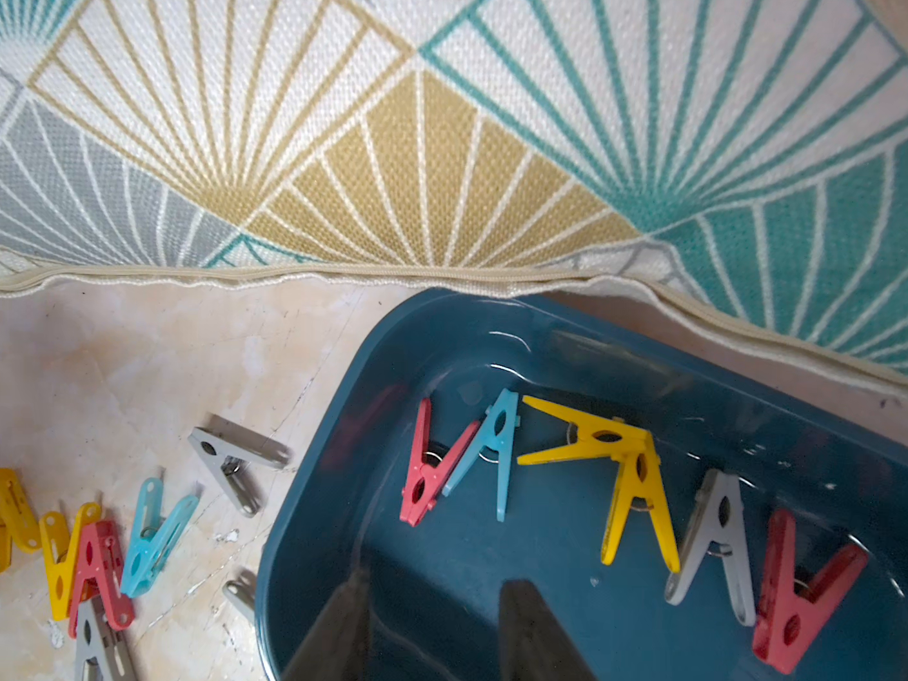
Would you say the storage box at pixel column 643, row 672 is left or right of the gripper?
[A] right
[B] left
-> A
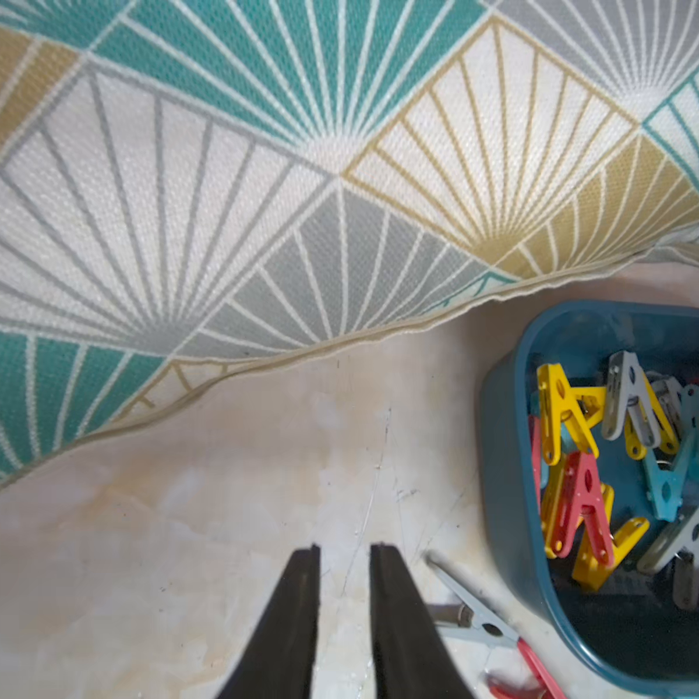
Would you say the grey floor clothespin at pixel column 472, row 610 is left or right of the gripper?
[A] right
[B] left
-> A
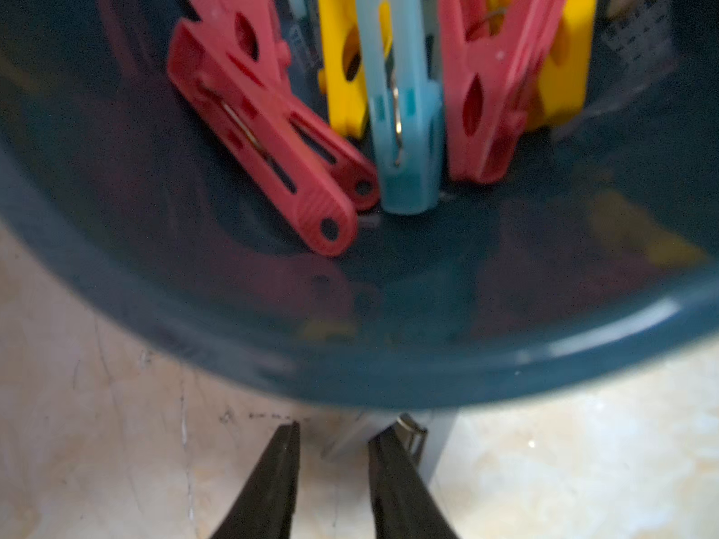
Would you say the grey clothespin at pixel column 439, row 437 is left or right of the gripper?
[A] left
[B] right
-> B
